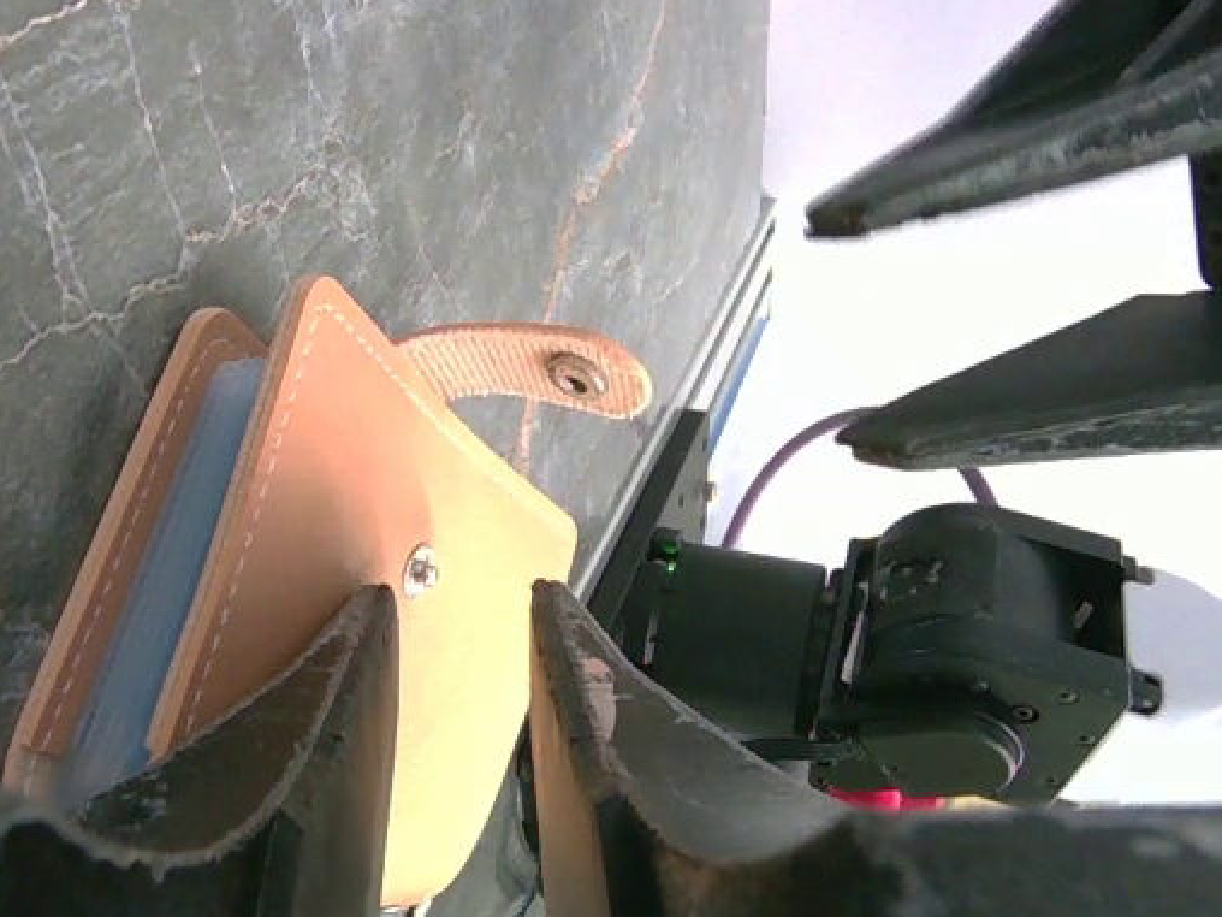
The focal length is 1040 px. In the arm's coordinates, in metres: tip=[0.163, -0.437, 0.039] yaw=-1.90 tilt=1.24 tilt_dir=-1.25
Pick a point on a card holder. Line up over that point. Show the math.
Card holder: pixel (366, 497)
Going straight down, the gripper lands at: (274, 577)
Offset right in the image ≈ -0.007 m, after correcting for the viewing angle (in raw pixels, the point is right of the landing spot)
Offset up in the image ≈ 0.017 m
Image right, in the arm's axes = (cos(yaw), sin(yaw)) = (cos(-1.90), sin(-1.90)) = (-0.323, -0.946)
Image up, in the arm's axes = (-sin(yaw), cos(yaw)) = (0.946, -0.323)
Move = offset right * image right + offset up * image up = -0.007 * (-0.323, -0.946) + 0.017 * (0.946, -0.323) = (0.018, 0.001) m
Goal = tip + move = (0.163, -0.437) + (0.018, 0.001) = (0.181, -0.436) m
Length of the move = sqrt(0.018^2 + 0.001^2) = 0.018 m
Lined up before moving (within 0.02 m)? 0.018 < 0.02, so yes
